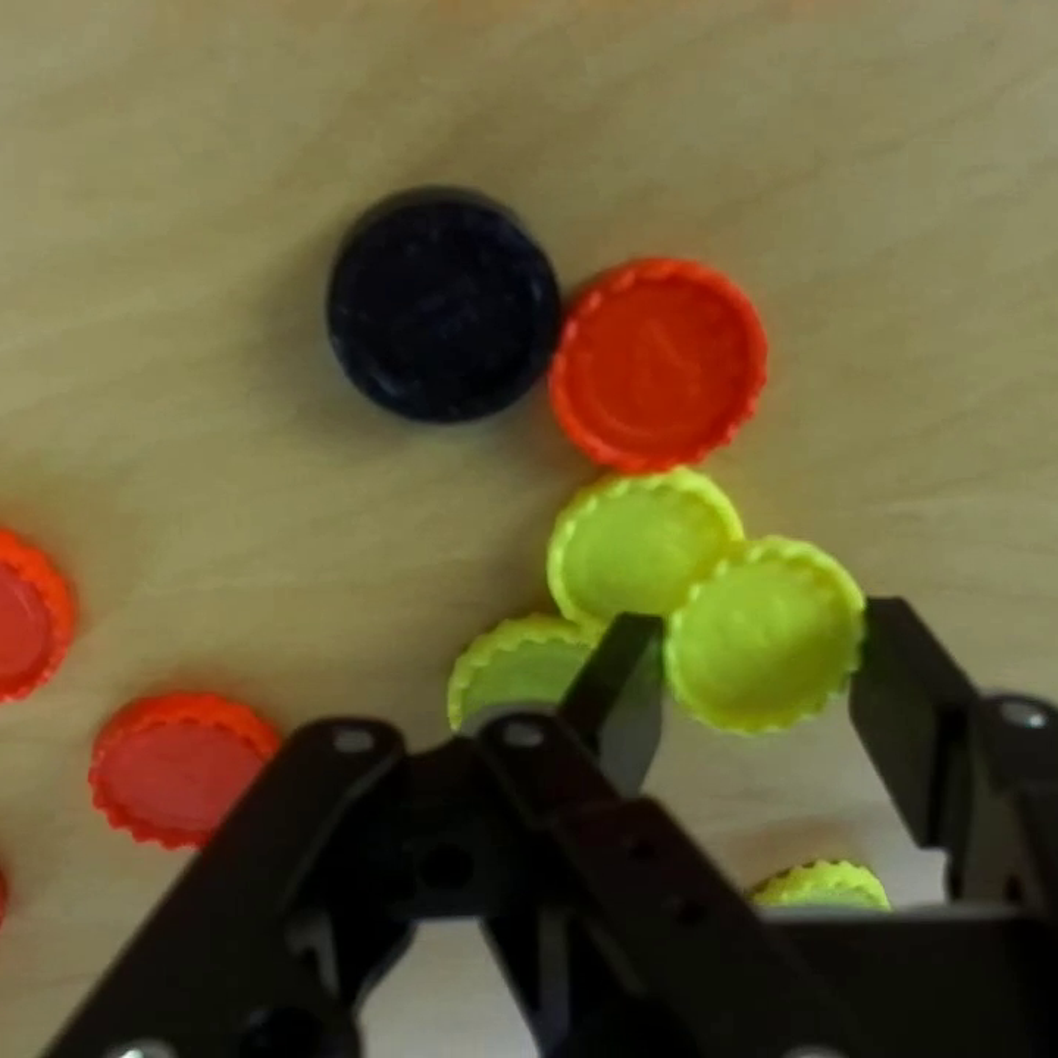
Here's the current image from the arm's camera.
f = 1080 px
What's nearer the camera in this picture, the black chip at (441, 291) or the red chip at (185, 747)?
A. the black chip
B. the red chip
A. the black chip
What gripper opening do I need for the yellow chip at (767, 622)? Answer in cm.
2.9 centimetres
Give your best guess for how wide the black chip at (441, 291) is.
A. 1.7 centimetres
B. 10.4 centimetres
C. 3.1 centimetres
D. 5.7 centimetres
C. 3.1 centimetres
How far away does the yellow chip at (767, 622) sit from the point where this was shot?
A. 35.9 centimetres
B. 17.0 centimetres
B. 17.0 centimetres
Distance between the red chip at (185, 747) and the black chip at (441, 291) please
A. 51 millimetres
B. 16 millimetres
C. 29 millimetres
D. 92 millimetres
D. 92 millimetres
